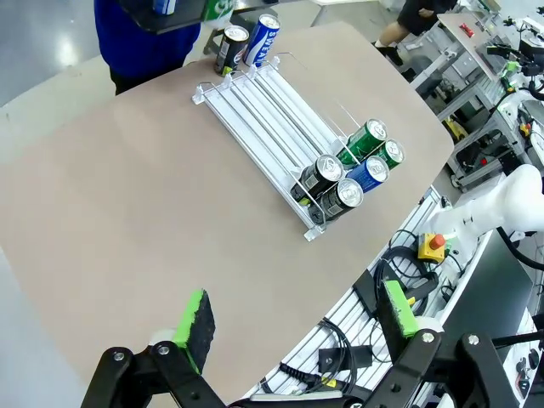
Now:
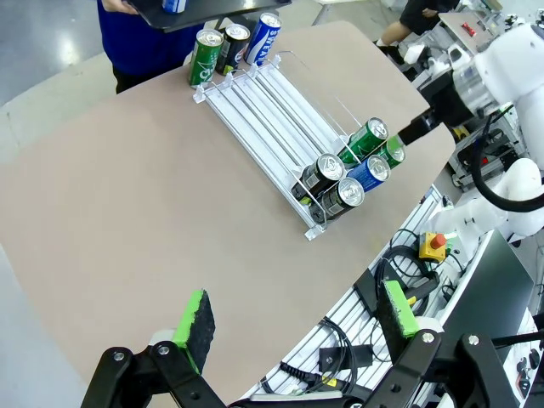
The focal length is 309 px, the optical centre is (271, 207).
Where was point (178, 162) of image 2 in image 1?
[177, 163]
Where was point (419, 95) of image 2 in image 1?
[417, 96]
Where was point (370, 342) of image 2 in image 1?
[369, 342]
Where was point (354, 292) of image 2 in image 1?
[353, 293]
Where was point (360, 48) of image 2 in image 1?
[358, 48]
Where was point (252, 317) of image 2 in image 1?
[252, 318]
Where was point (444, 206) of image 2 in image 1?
[443, 206]
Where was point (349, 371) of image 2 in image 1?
[349, 371]
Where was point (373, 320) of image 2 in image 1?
[372, 320]
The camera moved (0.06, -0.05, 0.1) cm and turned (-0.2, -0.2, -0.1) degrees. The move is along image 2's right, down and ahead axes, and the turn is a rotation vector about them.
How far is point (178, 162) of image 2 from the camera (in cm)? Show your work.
Match in image 1: (177, 163)
Lens distortion: small
Without the rotation = (177, 163) rotated by (0.2, 0.2, 0.1) degrees = (178, 162)
Disparity in x = 178 - 178 = 0 px, too small to triangulate
Depth by eye ≈ 54.7 cm
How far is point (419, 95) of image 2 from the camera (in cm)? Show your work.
Match in image 1: (417, 96)
Lens distortion: too large to triangulate
Depth by eye ≈ 92.4 cm
